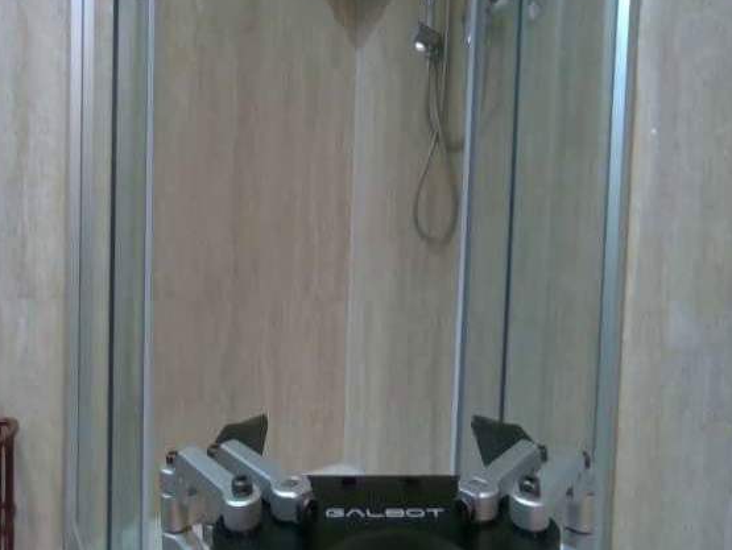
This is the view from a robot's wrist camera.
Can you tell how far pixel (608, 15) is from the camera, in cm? That's 91.2 centimetres.
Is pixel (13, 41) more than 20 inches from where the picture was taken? Yep
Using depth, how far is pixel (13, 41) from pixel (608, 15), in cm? Approximately 127.9 centimetres.
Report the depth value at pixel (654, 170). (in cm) 85.4 centimetres, roughly.
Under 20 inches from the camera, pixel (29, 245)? Nope
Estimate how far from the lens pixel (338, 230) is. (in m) Approximately 1.502 metres.
